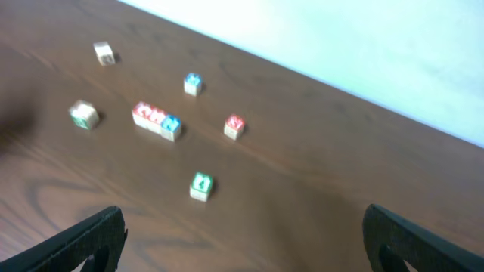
Query: What is the forward (approach-axis) distance from the jaw tips to the wooden cube @ (234, 123), in centimetres? Roughly is fine. Leave out the unit.
Result: 39
